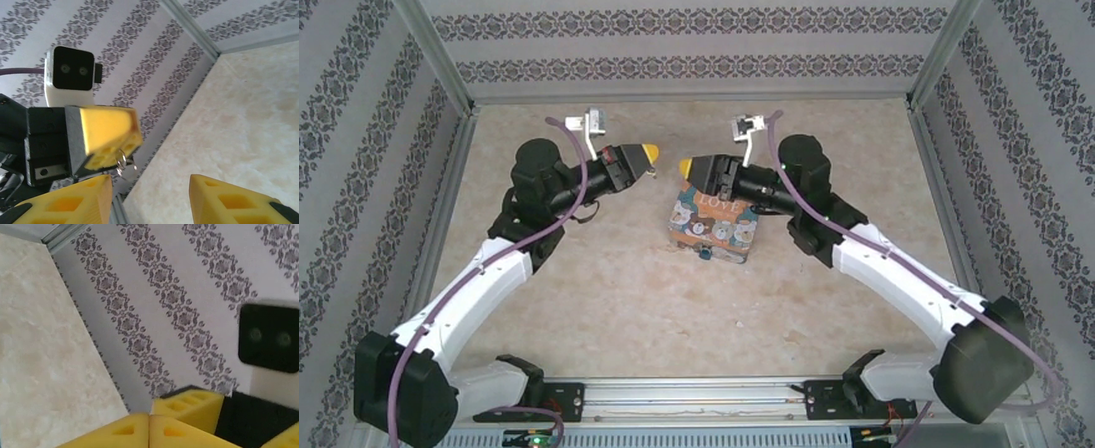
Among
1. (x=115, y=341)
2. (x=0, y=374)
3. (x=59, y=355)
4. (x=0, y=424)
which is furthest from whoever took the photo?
(x=115, y=341)

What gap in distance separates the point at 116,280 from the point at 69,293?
123 millimetres

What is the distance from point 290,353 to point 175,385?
2.010 feet

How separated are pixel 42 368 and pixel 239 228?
1.657ft

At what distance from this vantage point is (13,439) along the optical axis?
0.470 m

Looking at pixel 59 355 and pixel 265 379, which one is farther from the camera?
pixel 59 355

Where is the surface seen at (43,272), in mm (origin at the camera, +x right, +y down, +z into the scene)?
(-242, -147, 753)

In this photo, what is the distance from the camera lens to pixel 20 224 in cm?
76.3

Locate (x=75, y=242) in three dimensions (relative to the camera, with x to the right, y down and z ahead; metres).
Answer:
(-0.195, -0.247, 0.868)

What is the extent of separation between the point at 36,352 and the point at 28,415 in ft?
0.415

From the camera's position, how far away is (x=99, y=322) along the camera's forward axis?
0.858 meters

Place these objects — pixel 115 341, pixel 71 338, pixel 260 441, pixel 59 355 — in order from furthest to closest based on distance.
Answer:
pixel 115 341 → pixel 71 338 → pixel 59 355 → pixel 260 441

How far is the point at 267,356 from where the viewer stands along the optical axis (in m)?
0.209

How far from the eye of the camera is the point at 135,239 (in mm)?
811

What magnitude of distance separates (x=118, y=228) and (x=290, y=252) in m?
0.408

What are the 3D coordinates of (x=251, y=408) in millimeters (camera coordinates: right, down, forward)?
(62, 44, 207)

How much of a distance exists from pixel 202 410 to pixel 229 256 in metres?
0.612

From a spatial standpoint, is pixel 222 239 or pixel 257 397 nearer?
pixel 257 397

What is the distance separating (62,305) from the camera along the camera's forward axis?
0.754 meters

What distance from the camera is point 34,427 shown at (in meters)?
0.514

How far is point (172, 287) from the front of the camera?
78.9 cm

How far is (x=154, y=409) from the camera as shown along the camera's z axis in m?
0.182

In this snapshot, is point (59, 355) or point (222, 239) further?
point (222, 239)
